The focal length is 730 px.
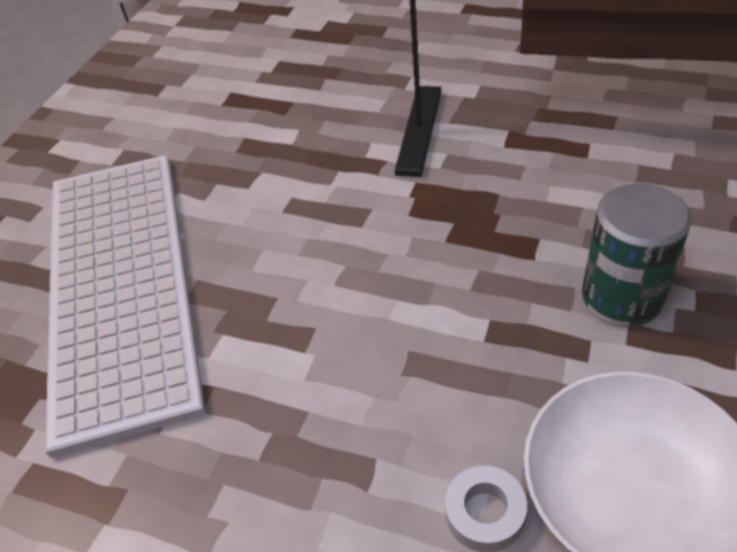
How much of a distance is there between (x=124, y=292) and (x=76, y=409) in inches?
5.07

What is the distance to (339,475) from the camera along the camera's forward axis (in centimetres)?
57.4

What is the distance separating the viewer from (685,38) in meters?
0.71

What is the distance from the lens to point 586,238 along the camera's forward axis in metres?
0.72

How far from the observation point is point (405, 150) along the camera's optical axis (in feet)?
2.69

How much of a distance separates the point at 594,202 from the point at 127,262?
48.0 centimetres

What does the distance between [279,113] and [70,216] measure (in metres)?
0.28

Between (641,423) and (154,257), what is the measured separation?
0.48 metres

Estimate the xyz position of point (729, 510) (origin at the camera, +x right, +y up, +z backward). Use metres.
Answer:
(0.258, -0.168, -0.509)

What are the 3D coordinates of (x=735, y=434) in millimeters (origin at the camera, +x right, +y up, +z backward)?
(272, -117, -529)

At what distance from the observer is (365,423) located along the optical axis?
1.980 feet

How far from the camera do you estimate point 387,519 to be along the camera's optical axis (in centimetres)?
54.6

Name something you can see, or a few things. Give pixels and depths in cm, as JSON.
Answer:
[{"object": "keyboard", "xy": [118, 309], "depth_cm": 69.7}, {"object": "can", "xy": [635, 253], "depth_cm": 57.2}, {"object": "bowl", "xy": [646, 480], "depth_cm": 54.2}]

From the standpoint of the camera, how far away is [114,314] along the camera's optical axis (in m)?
0.69

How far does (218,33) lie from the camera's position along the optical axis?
1051 millimetres
